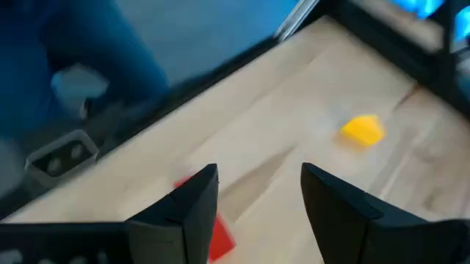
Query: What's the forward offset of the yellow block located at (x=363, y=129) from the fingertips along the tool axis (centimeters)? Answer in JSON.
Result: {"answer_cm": 17.0}
